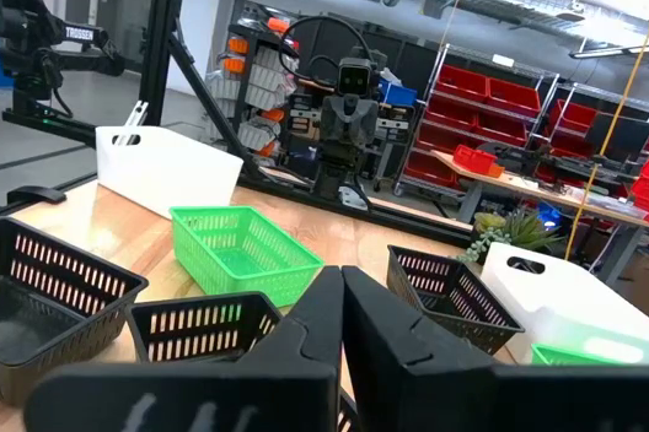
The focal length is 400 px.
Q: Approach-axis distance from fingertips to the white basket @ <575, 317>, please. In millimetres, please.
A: 224 mm.
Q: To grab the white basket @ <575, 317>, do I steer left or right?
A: Right.
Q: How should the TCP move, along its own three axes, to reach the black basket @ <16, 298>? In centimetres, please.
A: Left by 23.7 cm, then down by 11.9 cm, then forward by 17.6 cm.
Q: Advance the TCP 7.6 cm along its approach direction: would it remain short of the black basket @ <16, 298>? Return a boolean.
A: True
